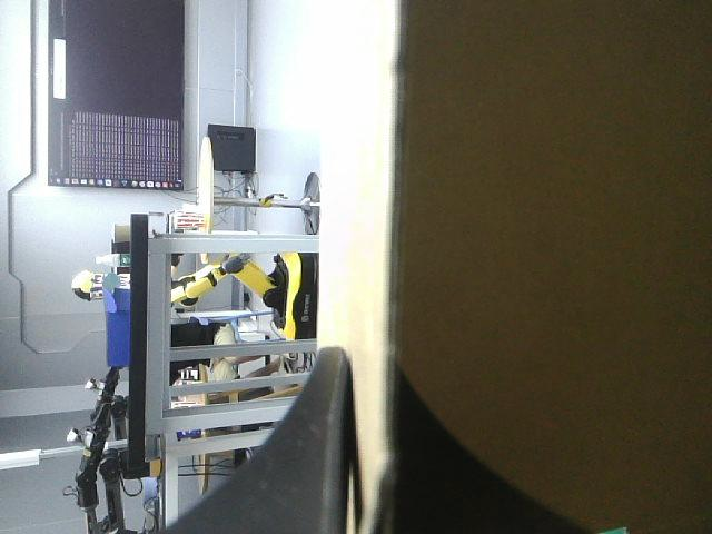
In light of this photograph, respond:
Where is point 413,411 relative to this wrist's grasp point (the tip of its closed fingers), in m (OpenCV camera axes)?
(0.008, -0.004, -0.033)

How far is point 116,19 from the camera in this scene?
608.9 cm

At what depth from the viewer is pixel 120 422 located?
2264 mm

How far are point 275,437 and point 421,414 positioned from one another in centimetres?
2.3

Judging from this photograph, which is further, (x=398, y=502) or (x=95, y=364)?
(x=95, y=364)

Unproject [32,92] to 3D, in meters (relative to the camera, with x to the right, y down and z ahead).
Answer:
(-3.291, -1.520, 5.747)

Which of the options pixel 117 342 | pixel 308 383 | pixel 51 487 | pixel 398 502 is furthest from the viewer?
pixel 51 487

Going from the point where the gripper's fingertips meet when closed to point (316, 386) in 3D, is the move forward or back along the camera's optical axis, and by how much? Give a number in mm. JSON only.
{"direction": "back", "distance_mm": 24}

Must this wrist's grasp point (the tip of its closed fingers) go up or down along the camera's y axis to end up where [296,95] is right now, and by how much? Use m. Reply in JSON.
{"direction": "up", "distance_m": 1.483}

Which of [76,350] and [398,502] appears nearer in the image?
[398,502]

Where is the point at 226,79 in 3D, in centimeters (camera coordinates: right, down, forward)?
(-150.3, -193.0, 664.7)

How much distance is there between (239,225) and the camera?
6.147 m

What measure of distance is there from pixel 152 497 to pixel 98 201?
179.45 inches

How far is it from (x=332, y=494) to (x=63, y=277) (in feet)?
21.647

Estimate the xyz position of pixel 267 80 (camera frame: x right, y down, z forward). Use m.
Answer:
(-0.966, -1.838, 6.365)

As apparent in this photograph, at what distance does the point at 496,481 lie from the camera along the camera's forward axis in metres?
0.069

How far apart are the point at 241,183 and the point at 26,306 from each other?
2607 millimetres

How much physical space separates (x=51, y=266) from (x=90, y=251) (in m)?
0.395

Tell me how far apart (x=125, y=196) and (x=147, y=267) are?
4.763m

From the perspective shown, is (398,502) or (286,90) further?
(286,90)

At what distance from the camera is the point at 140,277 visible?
1784mm

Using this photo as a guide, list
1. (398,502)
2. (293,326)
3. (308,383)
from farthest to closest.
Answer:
(293,326), (308,383), (398,502)

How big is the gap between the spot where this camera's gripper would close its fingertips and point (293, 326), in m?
3.742

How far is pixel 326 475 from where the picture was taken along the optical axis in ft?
0.231

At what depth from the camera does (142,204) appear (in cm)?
621.0

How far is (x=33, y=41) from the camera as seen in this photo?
5744 mm

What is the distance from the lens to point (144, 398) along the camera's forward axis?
71.02 inches
